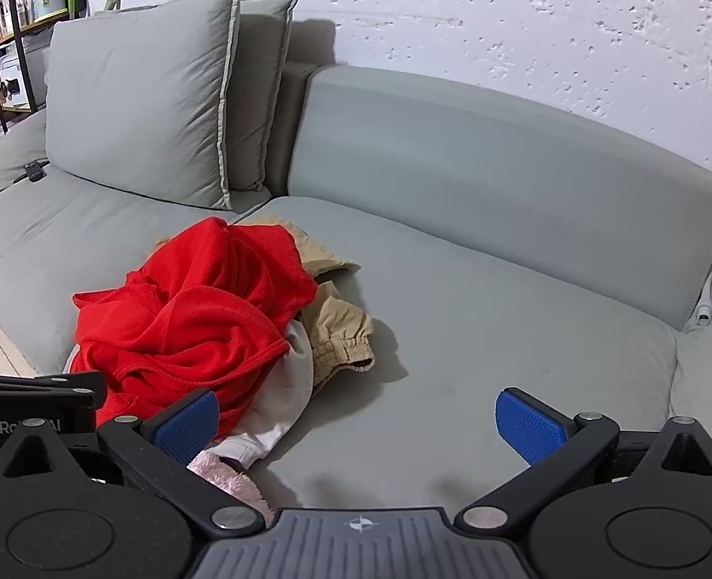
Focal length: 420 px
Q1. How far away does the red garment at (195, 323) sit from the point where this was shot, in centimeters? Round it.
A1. approx. 37 centimeters

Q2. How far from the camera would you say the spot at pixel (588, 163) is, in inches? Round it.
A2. approx. 24 inches

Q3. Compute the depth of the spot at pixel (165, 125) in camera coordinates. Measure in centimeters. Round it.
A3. approx. 77 centimeters

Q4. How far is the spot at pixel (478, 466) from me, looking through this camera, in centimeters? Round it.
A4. approx. 41 centimeters

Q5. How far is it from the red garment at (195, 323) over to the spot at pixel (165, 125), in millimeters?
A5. approx. 595 millimeters

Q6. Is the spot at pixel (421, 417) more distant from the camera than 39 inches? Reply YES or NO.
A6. NO

